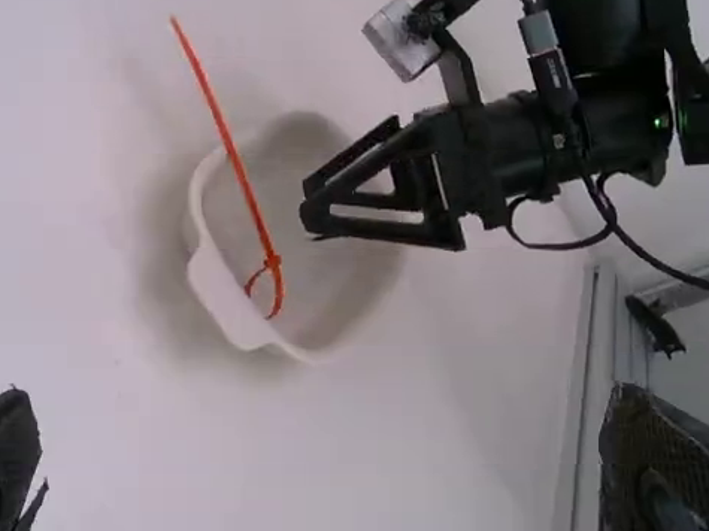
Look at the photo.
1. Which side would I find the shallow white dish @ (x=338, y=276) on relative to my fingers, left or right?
right
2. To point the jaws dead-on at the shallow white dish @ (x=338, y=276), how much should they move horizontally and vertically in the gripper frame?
1.4 cm to the right, then 16.5 cm down.
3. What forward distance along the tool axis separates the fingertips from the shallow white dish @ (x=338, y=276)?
Approx. 29.7 cm.
